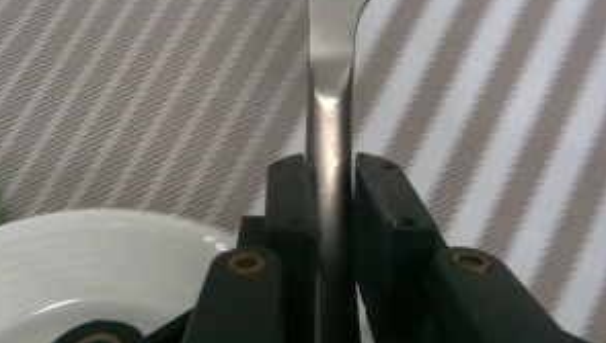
true distance the mat at (x=520, y=74) to the knife at (x=333, y=74) = 10.4 cm
true distance the plate at (x=9, y=280) to the surface at (x=235, y=311) = 11.2 cm
true distance the surface at (x=446, y=307) to the surface at (x=561, y=341) = 1.5 cm
